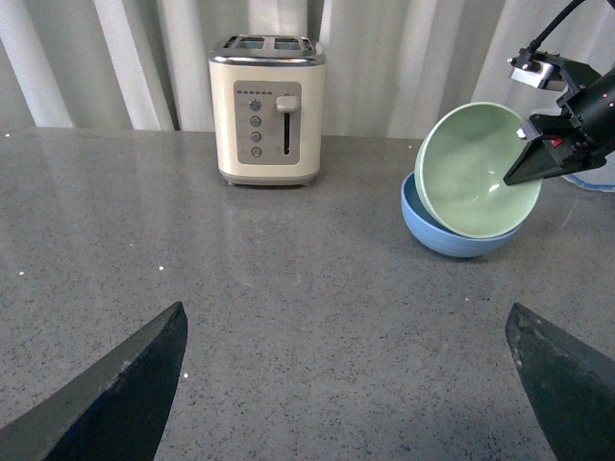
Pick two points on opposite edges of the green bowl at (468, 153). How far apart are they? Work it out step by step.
Real size ≈ 14.3 cm
Edges: (456, 108), (494, 236)
Size in pixels = √((494 − 456)² + (236 − 108)²) = 134 px
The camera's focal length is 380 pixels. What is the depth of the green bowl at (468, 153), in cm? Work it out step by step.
Depth = focal length × real size ÷ size in pixels = 380 × 14.3 ÷ 134 = 40.6 cm
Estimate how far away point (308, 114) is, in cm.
50.0
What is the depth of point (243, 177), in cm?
54.2
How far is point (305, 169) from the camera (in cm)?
54.5
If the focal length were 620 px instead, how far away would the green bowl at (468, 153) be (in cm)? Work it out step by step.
Depth = focal length × real size ÷ size in pixels = 620 × 14.3 ÷ 134 = 66.2 cm
